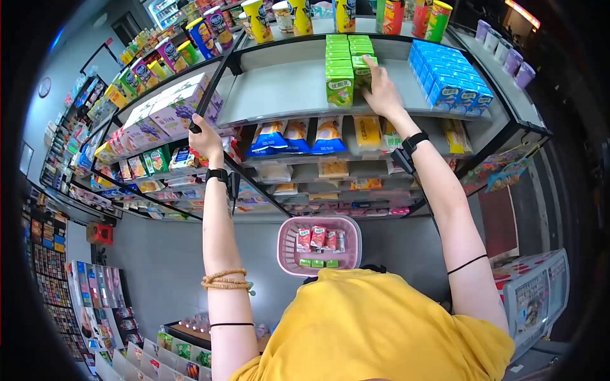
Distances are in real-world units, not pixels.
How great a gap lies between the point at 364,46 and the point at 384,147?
0.327 metres

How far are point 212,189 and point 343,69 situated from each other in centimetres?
40.8

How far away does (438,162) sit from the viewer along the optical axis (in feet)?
1.081

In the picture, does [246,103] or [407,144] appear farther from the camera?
[246,103]

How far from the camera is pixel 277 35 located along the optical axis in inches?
23.59

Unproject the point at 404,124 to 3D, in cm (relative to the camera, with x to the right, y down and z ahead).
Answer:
(19.7, -14.0, 39.3)

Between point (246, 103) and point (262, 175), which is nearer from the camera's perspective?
point (246, 103)

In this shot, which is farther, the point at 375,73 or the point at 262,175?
the point at 262,175

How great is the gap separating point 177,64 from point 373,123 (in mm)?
838

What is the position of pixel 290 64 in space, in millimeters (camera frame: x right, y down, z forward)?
(-95, -436, 594)

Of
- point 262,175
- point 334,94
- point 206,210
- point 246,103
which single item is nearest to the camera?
point 206,210

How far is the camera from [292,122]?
61.1 centimetres

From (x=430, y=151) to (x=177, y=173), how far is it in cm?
89.6

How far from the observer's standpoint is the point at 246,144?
26.77 inches

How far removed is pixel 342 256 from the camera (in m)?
1.086

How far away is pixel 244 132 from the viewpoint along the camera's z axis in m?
0.677

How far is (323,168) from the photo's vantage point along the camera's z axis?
774mm

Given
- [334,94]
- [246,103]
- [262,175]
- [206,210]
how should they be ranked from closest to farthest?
[206,210], [334,94], [246,103], [262,175]

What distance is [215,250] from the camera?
1.036 ft

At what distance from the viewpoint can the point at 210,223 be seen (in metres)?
0.340

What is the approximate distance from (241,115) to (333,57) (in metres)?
0.317

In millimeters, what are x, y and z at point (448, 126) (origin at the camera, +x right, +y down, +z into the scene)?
(519, -237, 615)

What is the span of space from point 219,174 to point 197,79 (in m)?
0.300
